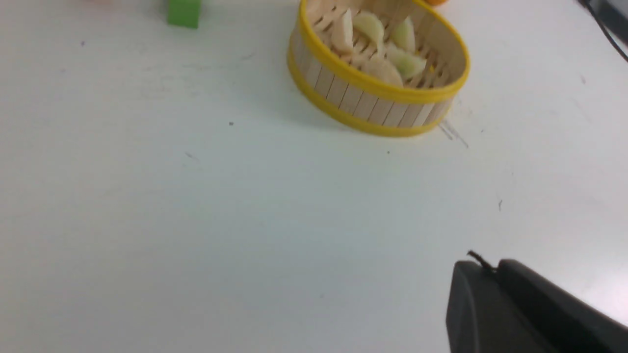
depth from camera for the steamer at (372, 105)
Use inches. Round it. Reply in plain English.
Depth: 19in.
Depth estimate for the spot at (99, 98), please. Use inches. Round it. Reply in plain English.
That's 17in.
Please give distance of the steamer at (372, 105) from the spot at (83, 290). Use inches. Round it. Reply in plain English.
Around 13in, point to point.
